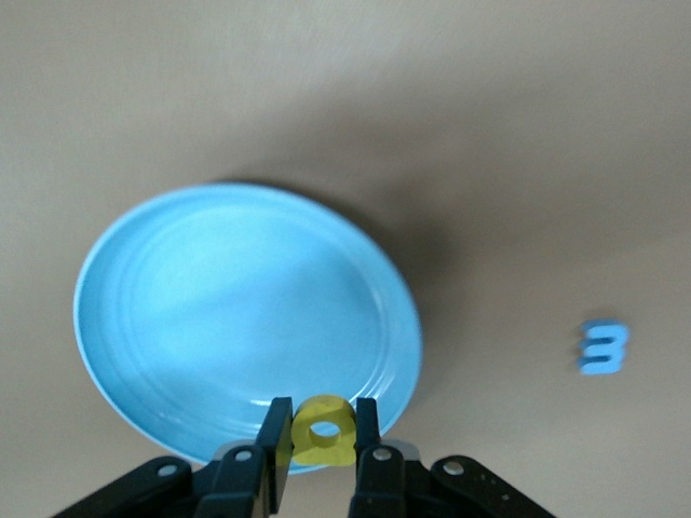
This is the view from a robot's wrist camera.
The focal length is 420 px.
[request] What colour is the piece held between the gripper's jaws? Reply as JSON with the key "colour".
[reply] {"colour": "yellow"}
[request] Give me the depth of the point at [543, 453]. I need it in mm. Format: JSON
[reply] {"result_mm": 303}
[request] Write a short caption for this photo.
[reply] Robot gripper at work over a tabletop
[request] What's nearer the camera in this picture, the point at [328, 63] or the point at [243, 309]? Format: JSON
[reply] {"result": "point at [328, 63]"}
[request] What's the spatial distance between the point at [328, 63] and the blue plate near [248, 313] in mm? Format: JSON
[reply] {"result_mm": 146}
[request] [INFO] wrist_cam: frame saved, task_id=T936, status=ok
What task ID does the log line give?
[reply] T936
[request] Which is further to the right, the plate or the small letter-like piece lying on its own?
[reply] The small letter-like piece
[request] Please tell me the depth of the blue plate near [248, 313] as seen from the camera. I need it in mm. Format: JSON
[reply] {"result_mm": 252}
